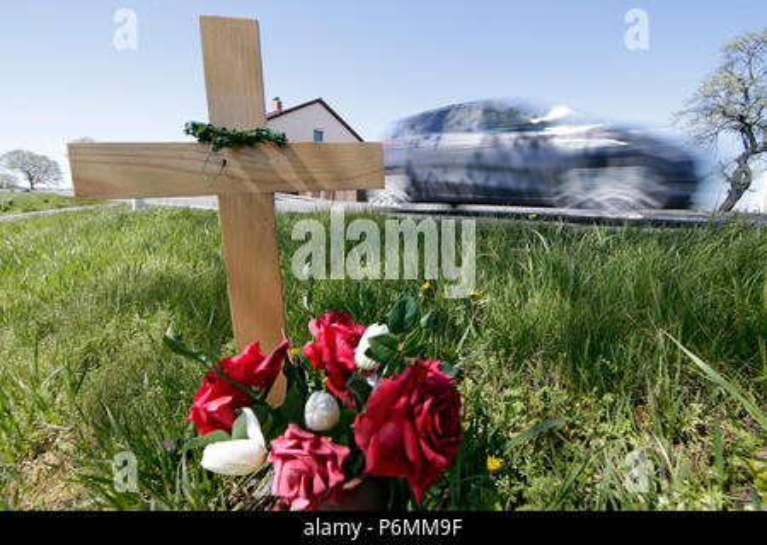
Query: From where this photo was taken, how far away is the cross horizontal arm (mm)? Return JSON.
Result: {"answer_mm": 717}
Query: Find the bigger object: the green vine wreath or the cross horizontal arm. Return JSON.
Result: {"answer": "cross horizontal arm"}
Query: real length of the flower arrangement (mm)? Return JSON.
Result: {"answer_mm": 300}
